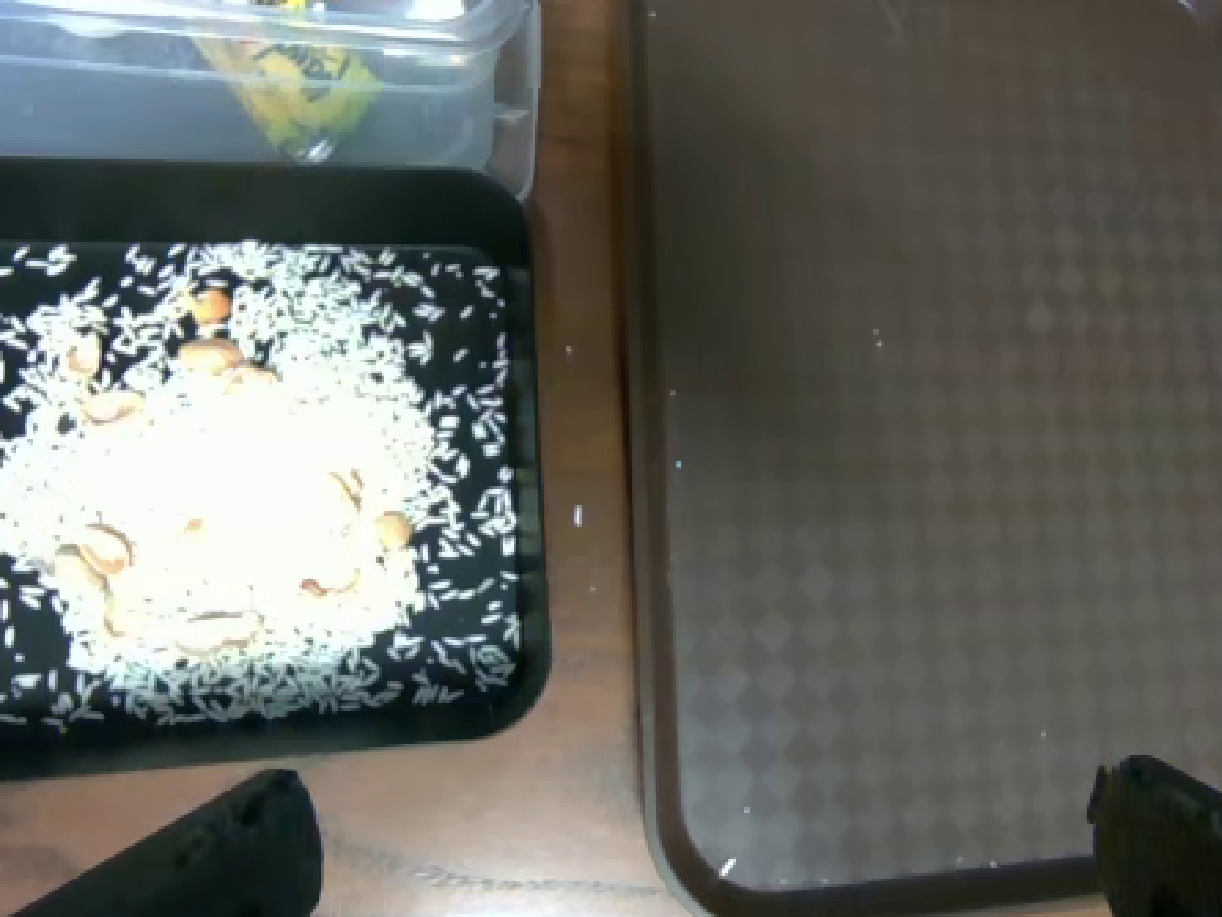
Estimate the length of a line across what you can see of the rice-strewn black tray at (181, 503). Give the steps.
True size ≈ 19.0 cm
Edges: (181, 168), (181, 761)
Apparent size = 761 - 168 = 593 px
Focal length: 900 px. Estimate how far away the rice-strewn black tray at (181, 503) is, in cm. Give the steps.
Distance from the camera = focal length · true size / apparent size = 900 · 19.0 / 593 = 28.8 cm
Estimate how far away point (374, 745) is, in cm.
29.6
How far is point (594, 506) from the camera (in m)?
0.325
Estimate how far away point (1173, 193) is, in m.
0.395
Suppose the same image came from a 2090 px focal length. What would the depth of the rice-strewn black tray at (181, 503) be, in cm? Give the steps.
Distance from the camera = focal length · true size / apparent size = 2090 · 19.0 / 593 = 67.0 cm
